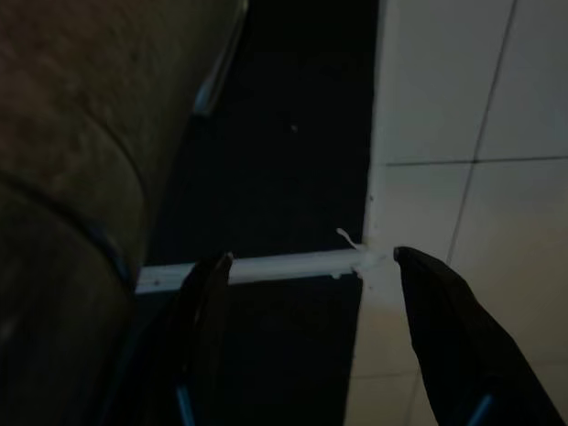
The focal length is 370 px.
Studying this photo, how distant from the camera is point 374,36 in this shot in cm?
51.6

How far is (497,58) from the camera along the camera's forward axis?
559 mm

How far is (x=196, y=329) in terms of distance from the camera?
0.247ft

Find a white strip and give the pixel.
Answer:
(266,267)

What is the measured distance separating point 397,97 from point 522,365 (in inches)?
22.17

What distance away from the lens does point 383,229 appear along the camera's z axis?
0.690 m

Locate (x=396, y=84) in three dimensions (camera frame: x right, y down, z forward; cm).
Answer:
(17.1, -19.6, 56.2)

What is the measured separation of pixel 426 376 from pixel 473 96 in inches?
23.98

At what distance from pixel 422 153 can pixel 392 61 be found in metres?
0.168

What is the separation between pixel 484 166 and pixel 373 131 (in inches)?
8.88

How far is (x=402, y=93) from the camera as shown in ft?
1.875

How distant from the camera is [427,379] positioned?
8.6cm

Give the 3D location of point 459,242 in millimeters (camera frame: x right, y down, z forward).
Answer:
(345, 58, 727)

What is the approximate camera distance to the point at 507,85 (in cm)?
58.2

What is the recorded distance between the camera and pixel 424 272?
0.093m
